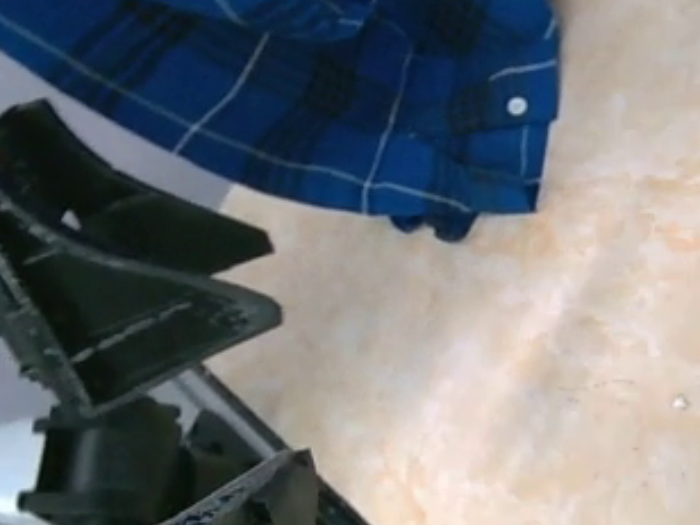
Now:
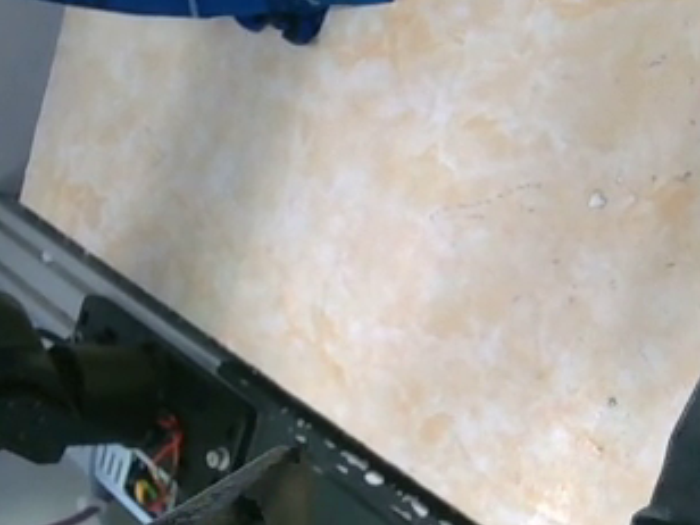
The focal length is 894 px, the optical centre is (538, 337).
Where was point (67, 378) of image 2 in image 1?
[180, 482]
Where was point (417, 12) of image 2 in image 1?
[549, 223]
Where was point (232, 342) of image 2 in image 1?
[328, 472]
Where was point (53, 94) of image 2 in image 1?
hidden
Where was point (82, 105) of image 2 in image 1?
hidden
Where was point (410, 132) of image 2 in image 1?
[525, 320]
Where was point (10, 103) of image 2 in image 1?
hidden
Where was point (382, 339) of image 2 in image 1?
[468, 492]
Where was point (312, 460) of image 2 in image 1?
out of view
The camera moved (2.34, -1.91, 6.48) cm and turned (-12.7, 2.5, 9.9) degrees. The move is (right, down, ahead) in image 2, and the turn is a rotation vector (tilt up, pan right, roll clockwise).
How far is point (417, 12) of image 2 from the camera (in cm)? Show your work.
Match in image 1: (549, 223)
Lens distortion: small
Corrected for the turn = (549, 223) rotated by (12.7, -2.5, -9.9) degrees = (471, 16)
Shift in x = 471 - 417 = 54 px
Pixels from centre = 471 - 538 = -67 px
Depth = (focal length * move right - pixels from centre * move ahead) / shift = (894 * 2.34 - (-67) * 6.48) / 54 = (2091.96 - (-434.16)) / 54 = 2526.12 / 54 = 46.8 cm
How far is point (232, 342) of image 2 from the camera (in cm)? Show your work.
Match in image 1: (328, 472)
Lens distortion: small
Corrected for the turn = (328, 472) rotated by (12.7, -2.5, -9.9) degrees = (299, 311)
Shift in x = 299 - 232 = 67 px
Pixels from centre = 299 - 538 = -239 px
Depth = (focal length * move right - pixels from centre * move ahead) / shift = (894 * 2.34 - (-239) * 6.48) / 67 = (2091.96 - (-1548.72)) / 67 = 3640.68 / 67 = 54.3 cm
